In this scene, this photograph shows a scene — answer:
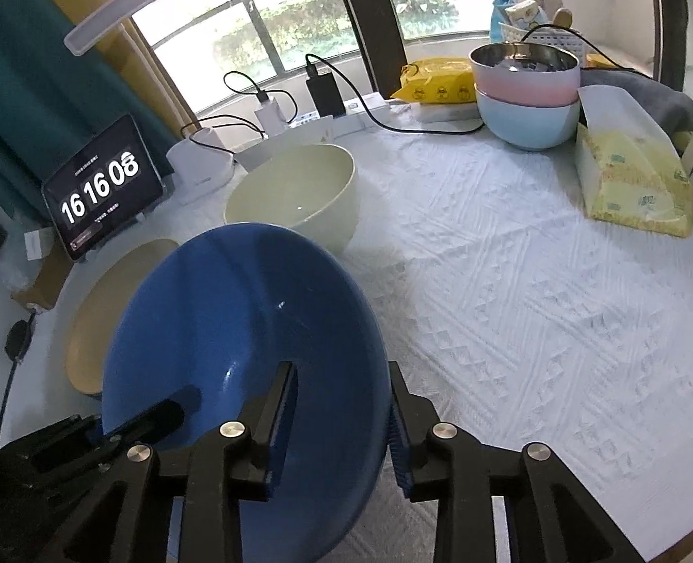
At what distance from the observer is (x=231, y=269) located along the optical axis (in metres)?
0.174

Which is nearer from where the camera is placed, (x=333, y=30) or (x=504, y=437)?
(x=504, y=437)

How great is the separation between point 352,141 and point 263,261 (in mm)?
295

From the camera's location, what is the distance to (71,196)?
1.329 feet

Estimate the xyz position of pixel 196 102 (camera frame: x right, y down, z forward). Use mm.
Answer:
(-995, -1212, 1720)

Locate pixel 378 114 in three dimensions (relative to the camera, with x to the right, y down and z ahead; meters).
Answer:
(0.045, -0.231, 0.396)

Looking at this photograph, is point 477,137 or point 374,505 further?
point 477,137

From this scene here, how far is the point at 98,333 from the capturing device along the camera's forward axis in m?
0.289

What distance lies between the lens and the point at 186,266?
17.5 cm

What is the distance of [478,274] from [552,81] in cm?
19.2

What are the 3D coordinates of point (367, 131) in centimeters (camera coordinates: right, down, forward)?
(2.9, -20.7, 40.3)

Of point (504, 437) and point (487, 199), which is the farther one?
point (487, 199)

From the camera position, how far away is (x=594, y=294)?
177 millimetres

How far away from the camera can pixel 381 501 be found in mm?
150

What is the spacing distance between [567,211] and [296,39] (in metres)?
1.949

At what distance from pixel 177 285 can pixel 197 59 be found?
2.073 m

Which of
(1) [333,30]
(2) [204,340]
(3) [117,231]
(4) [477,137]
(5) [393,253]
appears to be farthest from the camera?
(1) [333,30]

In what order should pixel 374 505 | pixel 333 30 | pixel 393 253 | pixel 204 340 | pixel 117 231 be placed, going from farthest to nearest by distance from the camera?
pixel 333 30 > pixel 117 231 > pixel 393 253 > pixel 204 340 > pixel 374 505

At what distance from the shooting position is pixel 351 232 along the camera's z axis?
0.267m

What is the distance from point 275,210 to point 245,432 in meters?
0.257

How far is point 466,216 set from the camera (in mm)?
259

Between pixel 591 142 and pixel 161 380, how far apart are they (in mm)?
375

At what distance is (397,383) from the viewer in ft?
0.341
